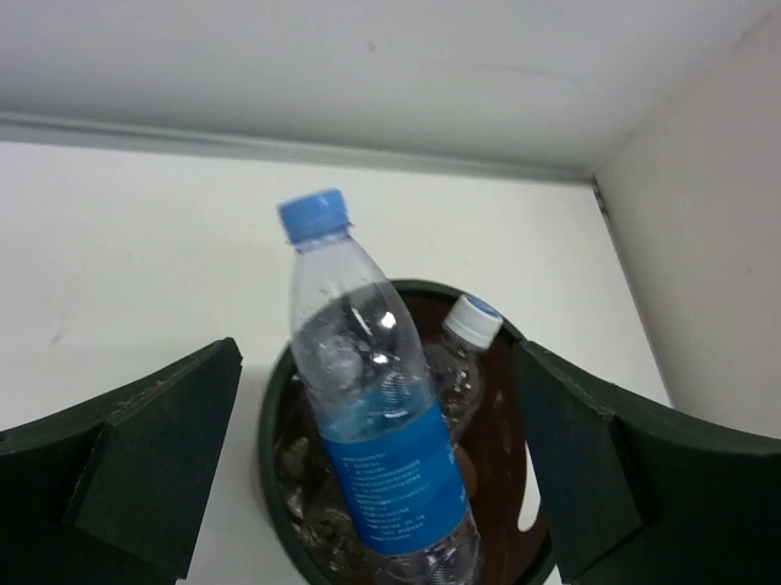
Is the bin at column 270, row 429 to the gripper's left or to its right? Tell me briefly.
Confirmed: left.

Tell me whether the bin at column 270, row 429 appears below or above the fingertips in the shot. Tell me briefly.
In the shot, the bin at column 270, row 429 is below the fingertips.

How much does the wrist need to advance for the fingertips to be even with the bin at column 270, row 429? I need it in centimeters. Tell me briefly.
Something like 2.7cm.

